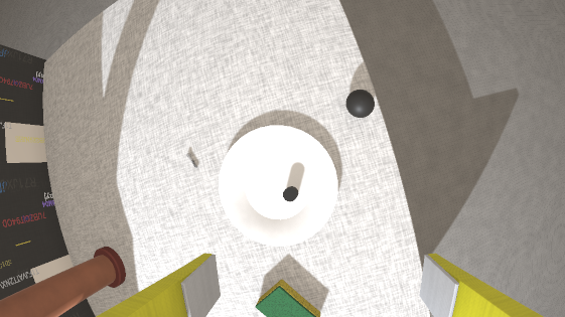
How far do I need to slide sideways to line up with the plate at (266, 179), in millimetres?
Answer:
left by 83
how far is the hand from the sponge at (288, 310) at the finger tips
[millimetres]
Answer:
331
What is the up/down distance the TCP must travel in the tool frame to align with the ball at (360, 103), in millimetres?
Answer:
up by 129
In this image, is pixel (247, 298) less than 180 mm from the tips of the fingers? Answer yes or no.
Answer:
no
